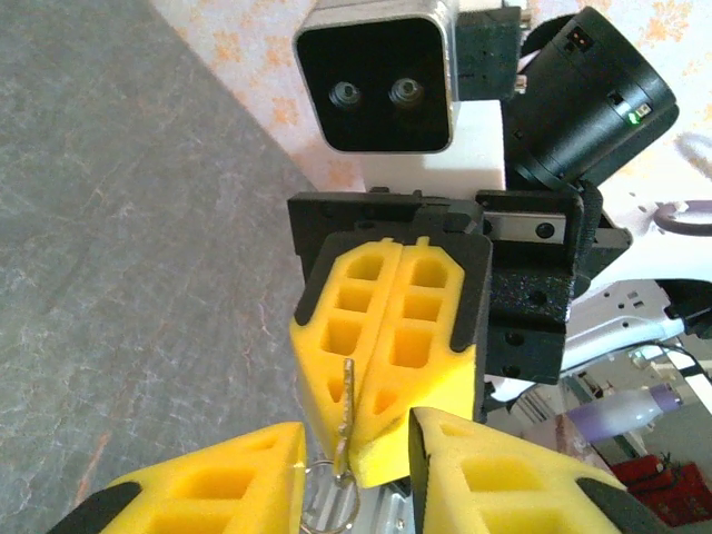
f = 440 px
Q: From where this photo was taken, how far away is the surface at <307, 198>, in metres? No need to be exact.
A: about 0.16 m
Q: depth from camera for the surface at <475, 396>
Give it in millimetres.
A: about 116 mm
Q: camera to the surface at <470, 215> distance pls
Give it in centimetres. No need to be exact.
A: about 13 cm
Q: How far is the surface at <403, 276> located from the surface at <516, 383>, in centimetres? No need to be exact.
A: about 40 cm
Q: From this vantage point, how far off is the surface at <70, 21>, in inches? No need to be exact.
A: about 21 in
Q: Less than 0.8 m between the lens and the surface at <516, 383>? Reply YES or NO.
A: YES
